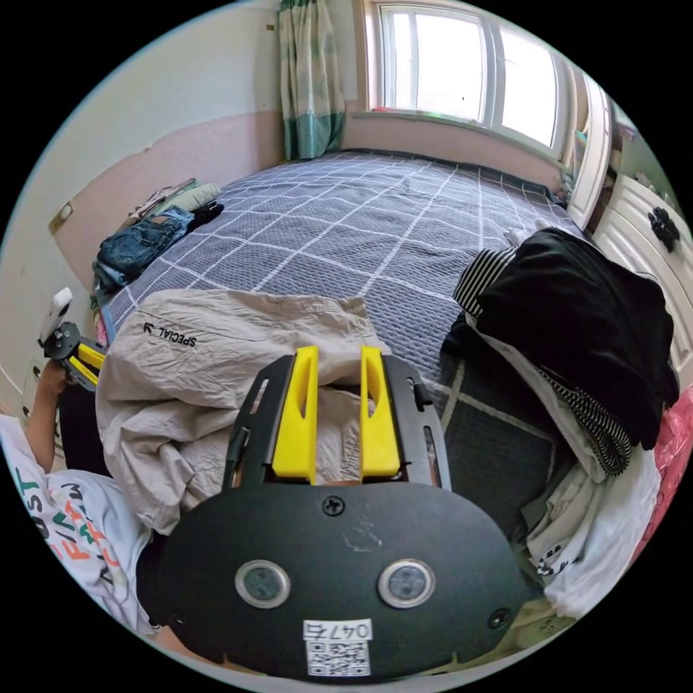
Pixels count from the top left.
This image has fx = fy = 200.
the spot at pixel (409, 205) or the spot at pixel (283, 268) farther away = The spot at pixel (409, 205)
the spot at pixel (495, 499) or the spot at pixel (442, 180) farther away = The spot at pixel (442, 180)
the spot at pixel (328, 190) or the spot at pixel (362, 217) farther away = The spot at pixel (328, 190)
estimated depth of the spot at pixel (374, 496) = 4.7 cm
